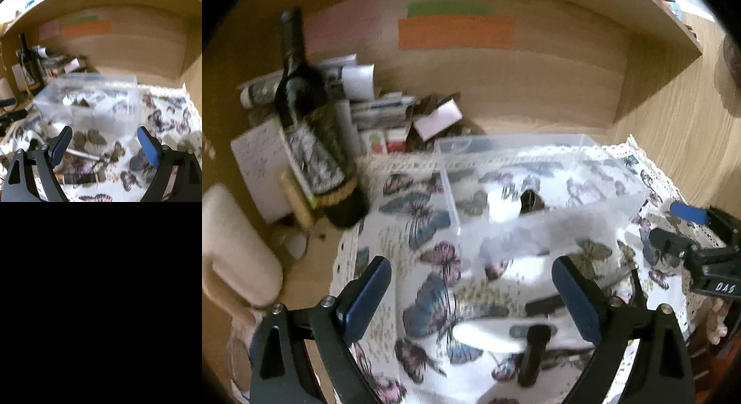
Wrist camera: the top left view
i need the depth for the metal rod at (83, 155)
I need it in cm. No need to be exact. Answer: 16 cm
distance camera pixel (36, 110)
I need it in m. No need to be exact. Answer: 0.28 m
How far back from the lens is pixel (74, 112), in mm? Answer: 189 mm
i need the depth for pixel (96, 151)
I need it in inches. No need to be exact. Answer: 7 in
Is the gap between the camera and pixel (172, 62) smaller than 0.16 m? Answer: No
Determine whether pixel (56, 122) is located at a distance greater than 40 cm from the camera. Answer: No
